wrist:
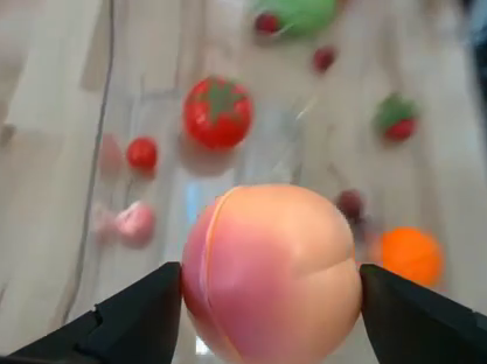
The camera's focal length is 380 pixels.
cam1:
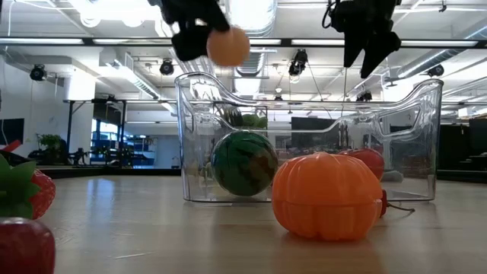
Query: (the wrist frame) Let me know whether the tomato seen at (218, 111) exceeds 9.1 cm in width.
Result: No
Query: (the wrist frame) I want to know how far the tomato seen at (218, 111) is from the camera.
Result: 27.5 cm
